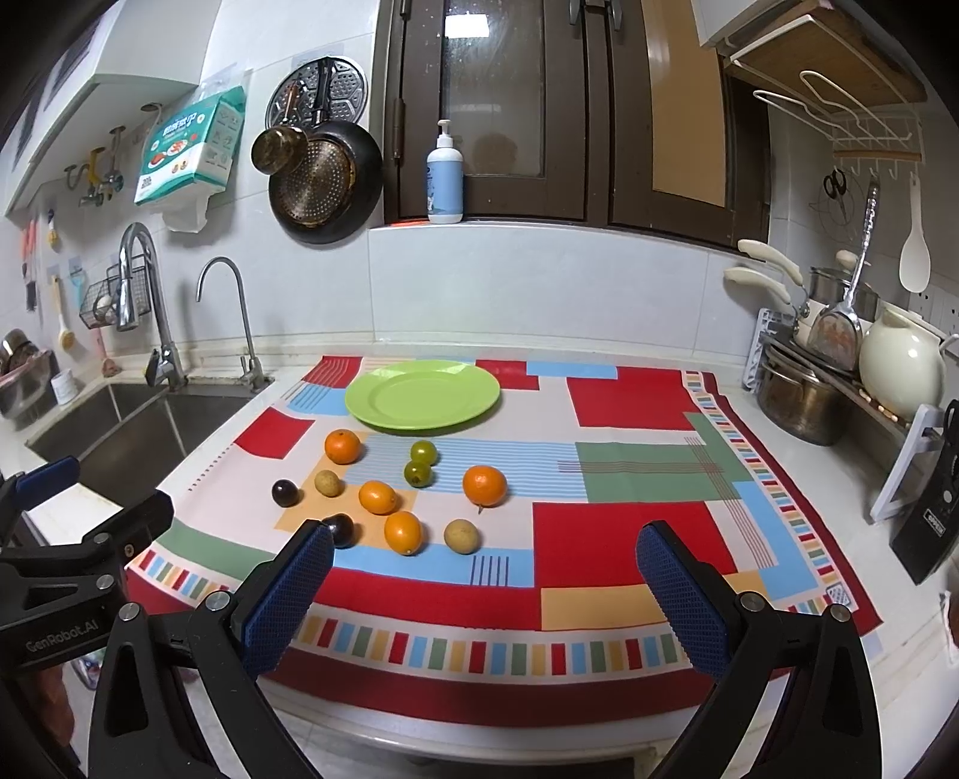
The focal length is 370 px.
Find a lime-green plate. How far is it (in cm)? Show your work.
Position in the image: (421, 393)
Edge pixels: (345, 395), (498, 395)
Size in the image = 498 - 345 = 153 px
True size ~ 21.9 cm
Distance from the camera = focal length * true size / size in the image = 370 * 21.9 / 153 = 53.0 cm
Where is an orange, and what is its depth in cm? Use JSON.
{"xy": [341, 444], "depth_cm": 37.7}
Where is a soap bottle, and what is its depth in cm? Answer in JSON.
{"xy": [444, 163], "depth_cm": 49.0}
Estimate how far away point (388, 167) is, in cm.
54.3
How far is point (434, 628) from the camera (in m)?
0.224
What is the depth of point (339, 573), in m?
0.261
